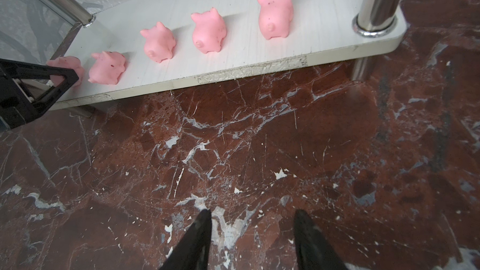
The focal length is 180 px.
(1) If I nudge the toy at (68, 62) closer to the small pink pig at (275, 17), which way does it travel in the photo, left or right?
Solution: right
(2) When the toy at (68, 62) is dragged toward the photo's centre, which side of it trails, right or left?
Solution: left
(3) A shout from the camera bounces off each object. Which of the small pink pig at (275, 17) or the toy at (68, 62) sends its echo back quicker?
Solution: the small pink pig
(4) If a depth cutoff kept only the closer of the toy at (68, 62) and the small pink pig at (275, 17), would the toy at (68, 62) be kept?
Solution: no
